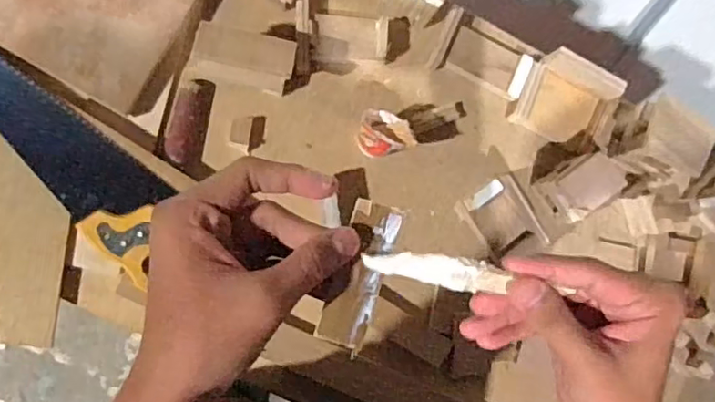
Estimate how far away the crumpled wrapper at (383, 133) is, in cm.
69.2
